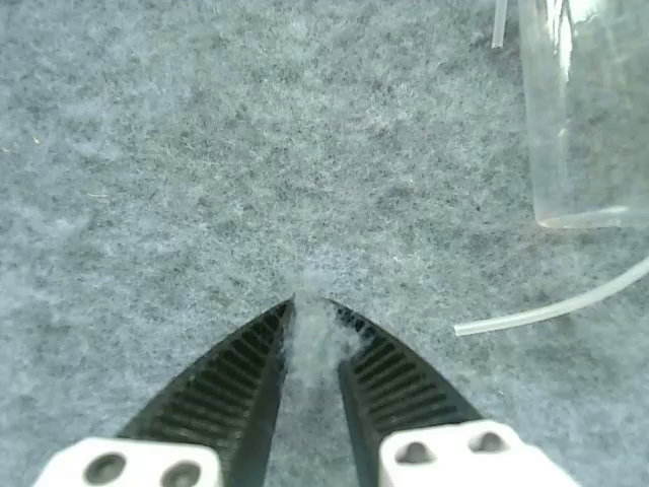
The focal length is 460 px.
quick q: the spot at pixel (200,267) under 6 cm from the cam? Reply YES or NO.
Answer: NO.
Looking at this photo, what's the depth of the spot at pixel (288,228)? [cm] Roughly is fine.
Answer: 14 cm.
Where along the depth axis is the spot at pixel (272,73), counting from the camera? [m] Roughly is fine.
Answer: 0.14 m.
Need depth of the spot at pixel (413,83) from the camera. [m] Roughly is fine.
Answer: 0.14 m.
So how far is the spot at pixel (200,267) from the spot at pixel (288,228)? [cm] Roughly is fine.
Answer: 3 cm.
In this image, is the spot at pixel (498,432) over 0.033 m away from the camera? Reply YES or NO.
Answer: YES.
